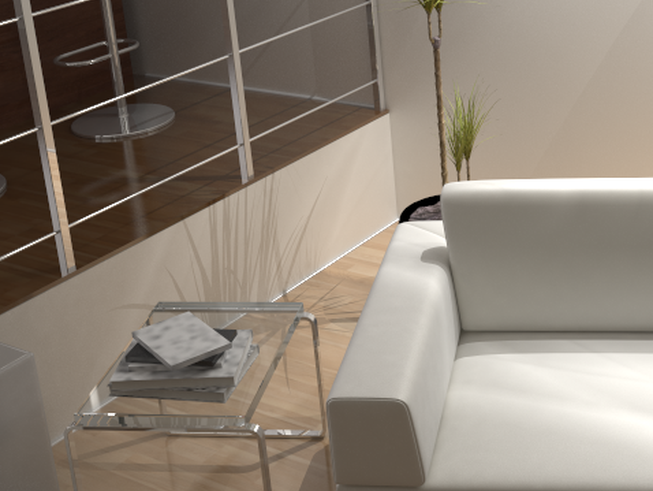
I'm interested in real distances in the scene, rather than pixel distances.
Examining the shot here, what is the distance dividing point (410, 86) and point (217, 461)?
1.69 metres

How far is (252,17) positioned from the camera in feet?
15.5

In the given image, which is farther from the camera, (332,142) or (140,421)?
(332,142)

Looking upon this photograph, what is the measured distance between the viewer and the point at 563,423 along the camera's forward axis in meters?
2.56

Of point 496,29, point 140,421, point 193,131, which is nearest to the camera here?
point 140,421

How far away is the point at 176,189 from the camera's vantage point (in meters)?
3.92

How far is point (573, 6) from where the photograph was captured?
3841mm

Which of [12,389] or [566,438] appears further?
[12,389]

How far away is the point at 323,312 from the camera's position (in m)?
4.02

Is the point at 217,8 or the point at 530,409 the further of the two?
the point at 217,8

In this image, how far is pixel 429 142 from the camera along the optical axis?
174 inches

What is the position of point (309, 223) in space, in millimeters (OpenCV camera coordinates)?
(-57, -79, 4222)

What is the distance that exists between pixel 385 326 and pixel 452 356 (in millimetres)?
262

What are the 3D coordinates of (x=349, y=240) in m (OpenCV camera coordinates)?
(0.09, -0.02, 4.43)

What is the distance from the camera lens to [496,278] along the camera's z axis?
2906 mm

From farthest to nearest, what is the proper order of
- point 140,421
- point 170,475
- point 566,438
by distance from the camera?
point 170,475
point 140,421
point 566,438

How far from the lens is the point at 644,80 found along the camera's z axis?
379 centimetres

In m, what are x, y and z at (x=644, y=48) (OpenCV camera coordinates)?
(1.02, -0.63, 3.74)

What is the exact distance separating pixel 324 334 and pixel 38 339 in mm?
928

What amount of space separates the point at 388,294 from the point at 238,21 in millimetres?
2292

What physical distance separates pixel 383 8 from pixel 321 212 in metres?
0.78

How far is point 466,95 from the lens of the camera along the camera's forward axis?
4242 mm

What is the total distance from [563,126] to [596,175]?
0.66 feet
